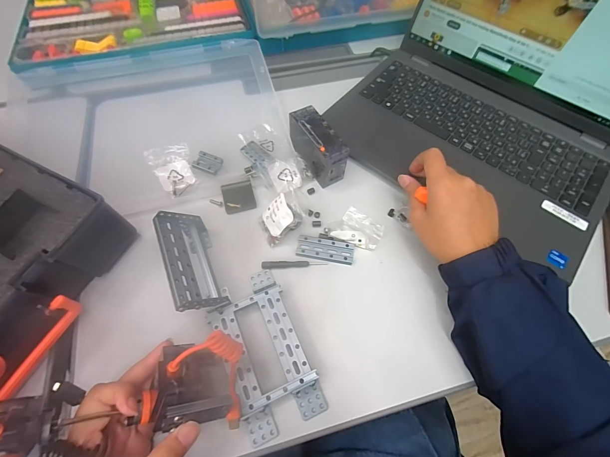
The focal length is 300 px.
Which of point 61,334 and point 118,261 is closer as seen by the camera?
point 61,334

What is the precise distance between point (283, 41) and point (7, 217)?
1.428ft

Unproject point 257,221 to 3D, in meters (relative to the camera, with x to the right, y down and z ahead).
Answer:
(-0.057, -0.008, 0.357)

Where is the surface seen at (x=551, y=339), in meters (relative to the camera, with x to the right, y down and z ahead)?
(0.200, 0.090, 0.241)

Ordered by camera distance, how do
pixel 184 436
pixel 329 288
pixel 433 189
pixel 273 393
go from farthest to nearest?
pixel 329 288
pixel 433 189
pixel 273 393
pixel 184 436

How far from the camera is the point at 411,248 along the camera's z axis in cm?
34.0

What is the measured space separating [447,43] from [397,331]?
1.427 feet

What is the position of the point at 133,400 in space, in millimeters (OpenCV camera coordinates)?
(-130, 130, 224)

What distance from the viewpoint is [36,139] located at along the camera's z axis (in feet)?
1.31

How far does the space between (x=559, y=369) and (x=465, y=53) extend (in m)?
0.43

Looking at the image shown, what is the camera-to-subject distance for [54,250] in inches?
9.94

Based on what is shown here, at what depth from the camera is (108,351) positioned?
294mm

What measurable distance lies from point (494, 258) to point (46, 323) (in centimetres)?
40.7

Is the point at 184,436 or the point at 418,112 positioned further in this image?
the point at 418,112

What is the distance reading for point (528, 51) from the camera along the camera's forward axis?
1.340 ft

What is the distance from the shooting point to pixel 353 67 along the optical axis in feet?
1.60

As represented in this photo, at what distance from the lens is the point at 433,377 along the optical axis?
0.941 feet

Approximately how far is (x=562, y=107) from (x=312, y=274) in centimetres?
42.0

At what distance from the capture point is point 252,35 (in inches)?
18.85

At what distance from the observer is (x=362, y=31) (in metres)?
0.51

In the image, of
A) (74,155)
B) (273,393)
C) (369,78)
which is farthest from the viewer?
(369,78)

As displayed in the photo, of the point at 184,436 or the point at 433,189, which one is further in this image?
the point at 433,189

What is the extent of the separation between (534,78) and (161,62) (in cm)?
54.3
